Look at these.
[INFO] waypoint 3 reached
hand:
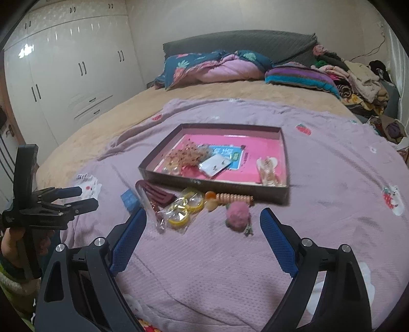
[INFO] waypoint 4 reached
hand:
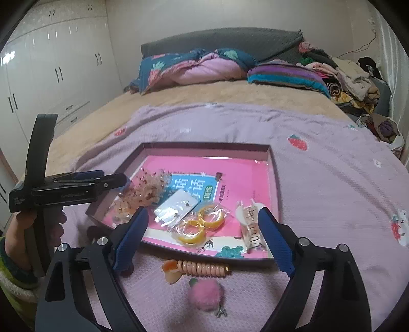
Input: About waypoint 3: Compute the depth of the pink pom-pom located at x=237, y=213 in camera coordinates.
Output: roughly 217 mm
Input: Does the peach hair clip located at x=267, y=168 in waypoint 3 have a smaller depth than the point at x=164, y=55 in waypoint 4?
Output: yes
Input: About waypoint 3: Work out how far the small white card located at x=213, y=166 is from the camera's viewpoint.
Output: roughly 332 mm
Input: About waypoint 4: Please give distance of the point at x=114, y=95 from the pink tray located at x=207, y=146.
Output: roughly 2750 mm
